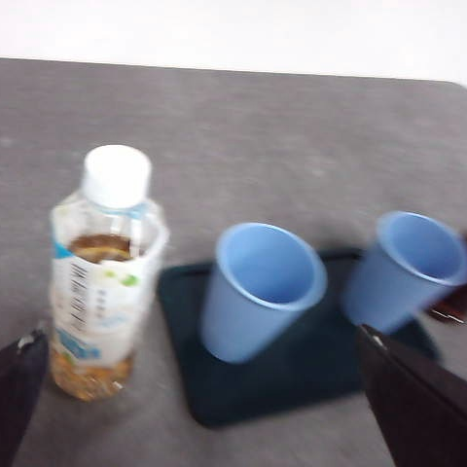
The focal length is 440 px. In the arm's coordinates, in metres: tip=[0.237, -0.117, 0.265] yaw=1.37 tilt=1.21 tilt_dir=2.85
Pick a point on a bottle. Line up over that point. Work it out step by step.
Bottle: at (110, 231)
Where the gripper would land: below the picture
Error right in the picture ≈ -0.037 m
Error up in the picture ≈ 0.104 m
Picture right, in the arm's axes = (cos(yaw), sin(yaw)) = (cos(1.37), sin(1.37)) = (0.199, 0.980)
Picture up, in the arm's axes = (-sin(yaw), cos(yaw)) = (-0.980, 0.199)
Move = error right * picture right + error up * picture up = -0.037 * (0.199, 0.980) + 0.104 * (-0.980, 0.199) = (-0.109, -0.016) m
Target = tip + move = (0.237, -0.117) + (-0.109, -0.016) = (0.128, -0.133) m
Distance to move = sqrt((-0.109)^2 + (-0.016)^2) = 0.110 m
Already lined up (within 0.02 m)? 0.110 >= 0.02, so no
